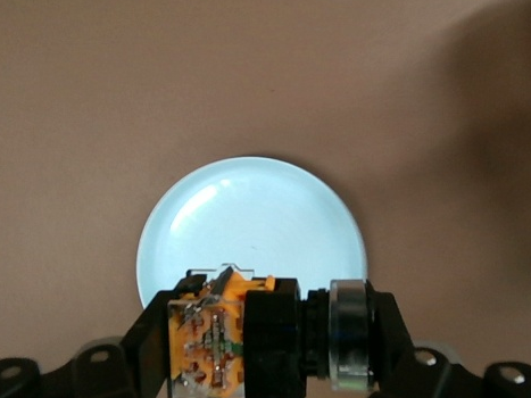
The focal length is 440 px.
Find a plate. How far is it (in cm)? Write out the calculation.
Position in the image: (258, 215)
Endpoints: (142, 233), (355, 223)
Size in the image = √((355 - 142)² + (233 - 223)²) = 213 px
Physical size ≈ 17.3 cm
Depth = focal length × physical size / size in the image = 440 × 17.3 / 213 = 35.7 cm
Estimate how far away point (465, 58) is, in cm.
37.7
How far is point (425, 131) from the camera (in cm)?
37.7
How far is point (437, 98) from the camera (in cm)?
37.7
